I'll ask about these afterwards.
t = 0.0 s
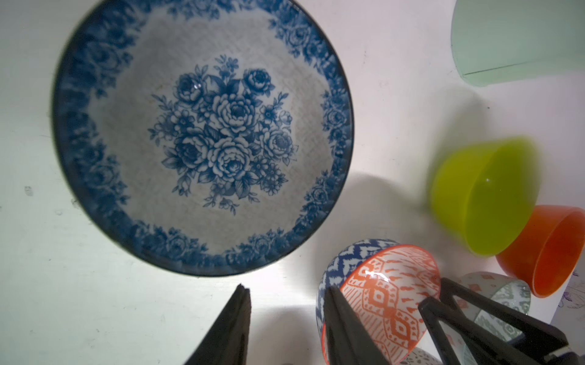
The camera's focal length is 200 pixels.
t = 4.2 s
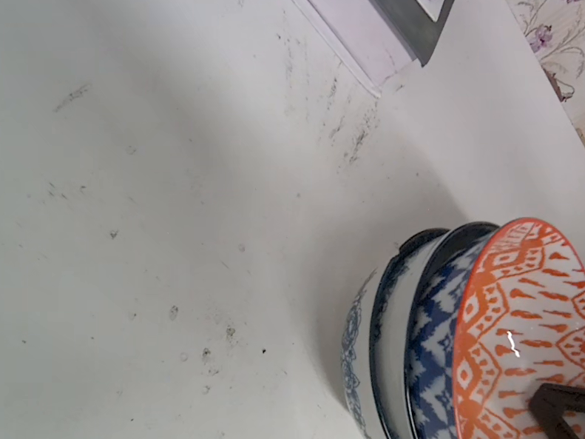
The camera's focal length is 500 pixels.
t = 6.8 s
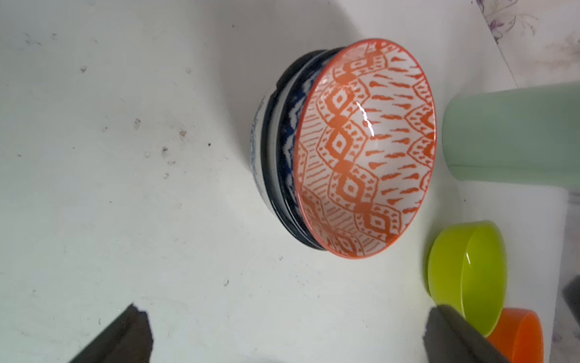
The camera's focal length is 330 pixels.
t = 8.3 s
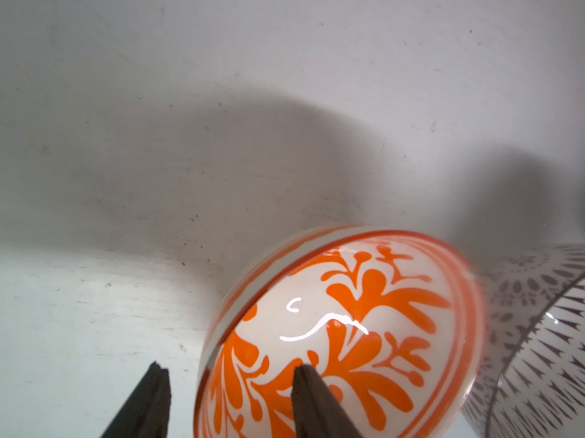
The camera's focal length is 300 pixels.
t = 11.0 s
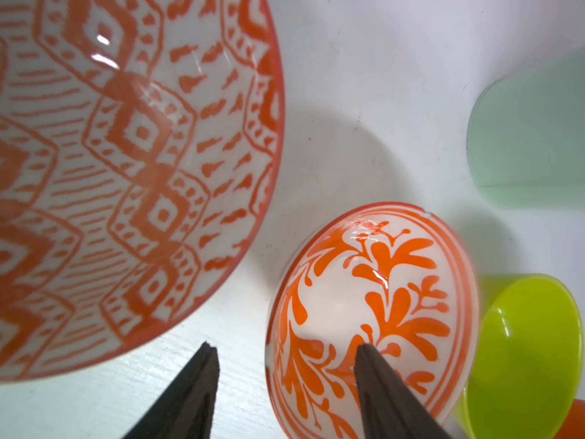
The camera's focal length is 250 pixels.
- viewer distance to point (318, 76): 0.16 metres
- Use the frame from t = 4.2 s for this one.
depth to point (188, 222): 0.23 metres
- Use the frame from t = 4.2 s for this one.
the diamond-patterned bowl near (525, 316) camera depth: 0.23 metres
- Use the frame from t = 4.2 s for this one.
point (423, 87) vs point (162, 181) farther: point (423, 87)
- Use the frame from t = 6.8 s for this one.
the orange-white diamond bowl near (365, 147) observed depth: 0.24 metres
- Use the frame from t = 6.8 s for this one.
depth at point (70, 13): 0.16 metres
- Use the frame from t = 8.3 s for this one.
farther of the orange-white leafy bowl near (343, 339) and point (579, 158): point (579, 158)
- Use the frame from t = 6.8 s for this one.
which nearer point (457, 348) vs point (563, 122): point (457, 348)
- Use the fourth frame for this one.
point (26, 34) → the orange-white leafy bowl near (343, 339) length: 0.18 metres
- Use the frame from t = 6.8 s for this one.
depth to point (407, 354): 0.37 metres
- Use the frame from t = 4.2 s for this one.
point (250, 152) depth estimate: 0.25 metres
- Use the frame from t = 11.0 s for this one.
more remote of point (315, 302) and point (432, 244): point (315, 302)
